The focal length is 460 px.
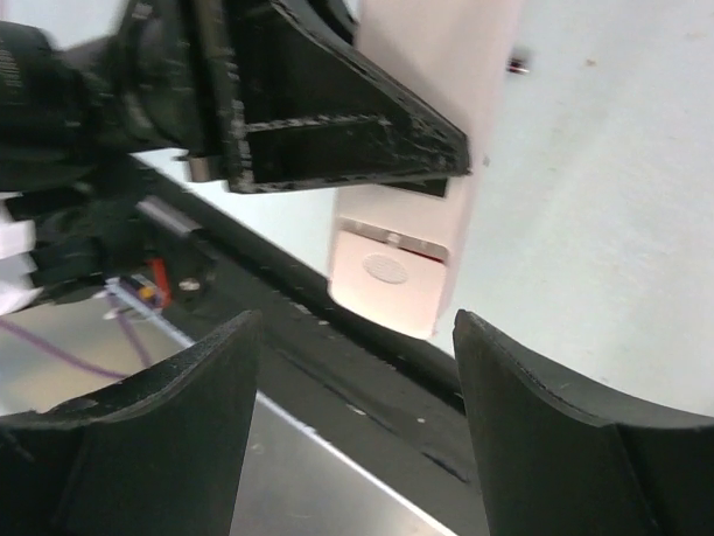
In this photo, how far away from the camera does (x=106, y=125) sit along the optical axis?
0.676 feet

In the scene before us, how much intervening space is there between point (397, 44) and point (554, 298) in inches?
10.45

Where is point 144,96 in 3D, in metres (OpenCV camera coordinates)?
(-0.089, -0.072, 0.190)

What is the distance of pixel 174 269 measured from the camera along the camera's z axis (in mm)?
497

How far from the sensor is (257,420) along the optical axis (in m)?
0.512

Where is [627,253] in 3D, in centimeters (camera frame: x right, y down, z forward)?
(19.7, -1.0, 32.8)

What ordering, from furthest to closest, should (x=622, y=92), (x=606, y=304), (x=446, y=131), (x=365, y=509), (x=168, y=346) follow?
1. (x=168, y=346)
2. (x=365, y=509)
3. (x=606, y=304)
4. (x=622, y=92)
5. (x=446, y=131)

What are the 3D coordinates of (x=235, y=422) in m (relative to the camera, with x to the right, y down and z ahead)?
(-0.032, 0.040, 0.119)

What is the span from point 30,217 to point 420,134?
20.8 centimetres

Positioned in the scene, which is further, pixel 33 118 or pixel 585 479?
pixel 33 118

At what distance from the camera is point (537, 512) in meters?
0.080

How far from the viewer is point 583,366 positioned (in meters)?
0.359

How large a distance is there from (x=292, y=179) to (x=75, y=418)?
12.6 cm

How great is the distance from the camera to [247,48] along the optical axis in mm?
165

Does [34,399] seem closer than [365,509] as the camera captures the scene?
No

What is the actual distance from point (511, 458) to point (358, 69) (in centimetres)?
12.6

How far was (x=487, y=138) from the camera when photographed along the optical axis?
15.5 cm

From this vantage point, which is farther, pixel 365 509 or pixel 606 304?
pixel 365 509

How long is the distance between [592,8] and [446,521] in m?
0.450

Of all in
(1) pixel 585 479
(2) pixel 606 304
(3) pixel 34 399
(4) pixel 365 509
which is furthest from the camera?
(3) pixel 34 399

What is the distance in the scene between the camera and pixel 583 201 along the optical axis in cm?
33.0

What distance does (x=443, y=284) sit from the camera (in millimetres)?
168

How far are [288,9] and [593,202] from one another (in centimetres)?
26.3
